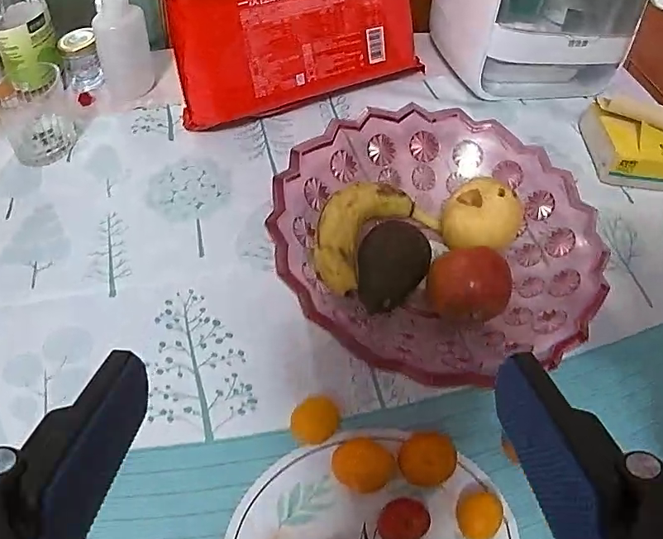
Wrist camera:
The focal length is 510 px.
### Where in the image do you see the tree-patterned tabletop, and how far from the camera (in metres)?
(54, 242), 0.425 m

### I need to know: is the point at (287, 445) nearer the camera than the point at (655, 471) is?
no

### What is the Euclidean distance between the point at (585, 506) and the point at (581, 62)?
0.607 m

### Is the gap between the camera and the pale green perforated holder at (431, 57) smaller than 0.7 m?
pale green perforated holder not visible

